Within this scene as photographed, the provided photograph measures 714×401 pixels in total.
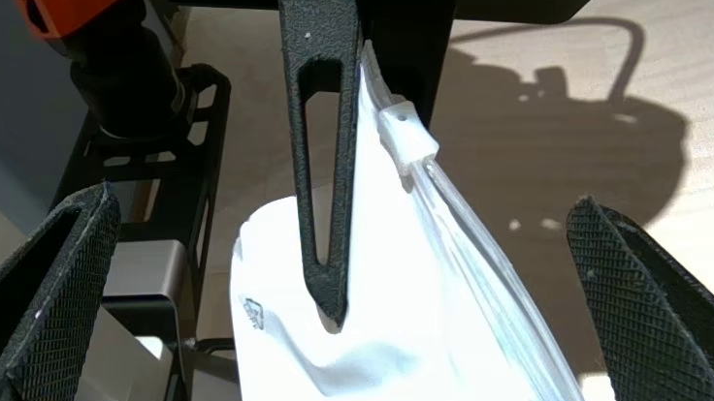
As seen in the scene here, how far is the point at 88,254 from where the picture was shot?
0.098 meters

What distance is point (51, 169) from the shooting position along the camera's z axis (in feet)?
3.480

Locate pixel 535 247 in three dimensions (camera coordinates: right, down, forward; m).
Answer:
(0.074, 0.020, 0.268)

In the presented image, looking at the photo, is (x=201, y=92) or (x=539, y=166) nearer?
(x=539, y=166)

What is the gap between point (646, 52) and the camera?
1.057 ft

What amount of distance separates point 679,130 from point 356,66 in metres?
0.208

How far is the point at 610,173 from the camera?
0.928ft

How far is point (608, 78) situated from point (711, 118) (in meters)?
0.049

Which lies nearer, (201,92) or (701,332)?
(701,332)

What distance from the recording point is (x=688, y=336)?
0.084 m

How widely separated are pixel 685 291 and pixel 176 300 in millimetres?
419

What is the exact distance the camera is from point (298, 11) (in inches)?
5.59

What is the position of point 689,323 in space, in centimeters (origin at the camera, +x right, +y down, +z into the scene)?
(4.3, 1.6, 8.6)

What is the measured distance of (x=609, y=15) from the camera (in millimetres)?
344

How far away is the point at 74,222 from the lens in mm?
101

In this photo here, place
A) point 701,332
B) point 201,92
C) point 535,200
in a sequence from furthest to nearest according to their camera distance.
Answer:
1. point 201,92
2. point 535,200
3. point 701,332

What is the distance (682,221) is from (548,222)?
1.95 inches

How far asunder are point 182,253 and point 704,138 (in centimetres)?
35.9

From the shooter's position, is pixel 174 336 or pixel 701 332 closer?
pixel 701 332

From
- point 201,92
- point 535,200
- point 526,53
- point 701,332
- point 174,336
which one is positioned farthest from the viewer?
point 201,92

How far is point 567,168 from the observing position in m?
0.290

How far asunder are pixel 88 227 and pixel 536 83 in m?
0.269

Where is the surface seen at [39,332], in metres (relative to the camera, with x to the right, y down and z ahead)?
(-0.042, 0.018, 0.079)
